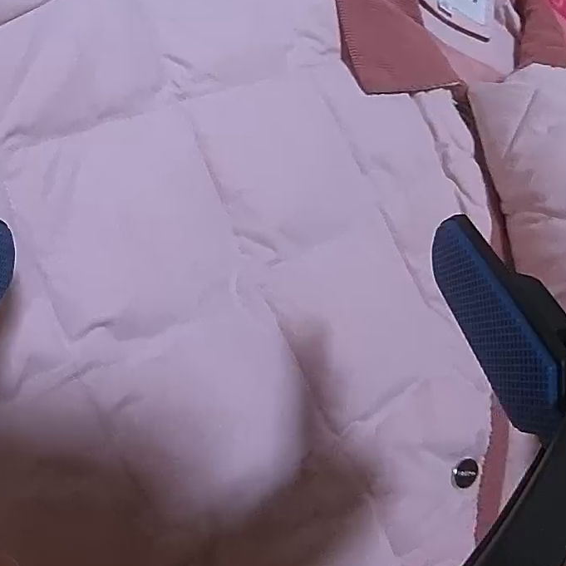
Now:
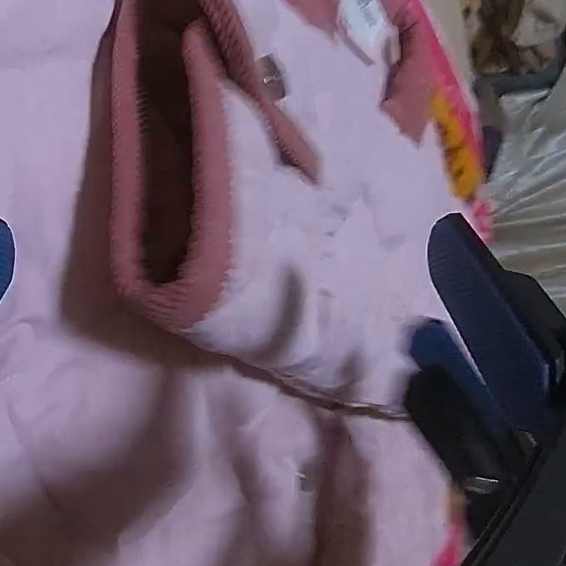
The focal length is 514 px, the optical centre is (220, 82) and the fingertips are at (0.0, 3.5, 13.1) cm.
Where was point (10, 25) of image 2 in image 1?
[56, 105]
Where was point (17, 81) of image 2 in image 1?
[77, 140]
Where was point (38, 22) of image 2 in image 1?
[84, 97]
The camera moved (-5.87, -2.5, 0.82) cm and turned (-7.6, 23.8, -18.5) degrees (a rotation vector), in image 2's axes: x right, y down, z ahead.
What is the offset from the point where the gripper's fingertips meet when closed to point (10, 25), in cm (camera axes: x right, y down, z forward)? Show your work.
Same point in image 1: (56, 105)
Lens distortion: large, but it mostly cancels out here
Without the rotation = (56, 105) rotated by (7.6, -23.8, 18.5) degrees = (-220, -76)
Shift in x = -220 − 10 = -230 px
Pixels from centre = -220 − 220 = -440 px
Depth = (focal length × move right − pixels from centre × move ahead) / shift = (514 × (-5.87) − (-440) × 0.82) / (-230) = (-3017.18 − (-360.8)) / (-230) = -2656.38 / (-230) = 11.5 cm
Right of the camera ≈ -5.0 cm
Down from the camera ≈ -1.4 cm
Offset = (right, down, depth) − fingertips = (-5.0, -1.4, 11.5) − (0.0, 3.5, 13.1) = (-5.0, -4.9, -1.6) cm
If I closed now, would that point be between the fingertips? no
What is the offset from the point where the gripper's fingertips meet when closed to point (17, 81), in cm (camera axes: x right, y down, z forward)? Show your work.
Same point in image 1: (77, 140)
Lens distortion: small
Without the rotation = (77, 140) rotated by (7.6, -23.8, 18.5) degrees = (-200, -23)
Shift in x = -200 − 17 = -217 px
Pixels from centre = -200 − 220 = -420 px
Depth = (focal length × move right − pixels from centre × move ahead) / shift = (514 × (-5.87) − (-420) × 0.82) / (-217) = (-3017.18 − (-344.4)) / (-217) = -2672.78 / (-217) = 12.3 cm
Right of the camera ≈ -5.2 cm
Down from the camera ≈ 0.0 cm
Offset = (right, down, depth) − fingertips = (-5.2, 0.0, 12.3) − (0.0, 3.5, 13.1) = (-5.2, -3.5, -0.8) cm
If I closed now, would that point be between the fingertips? no
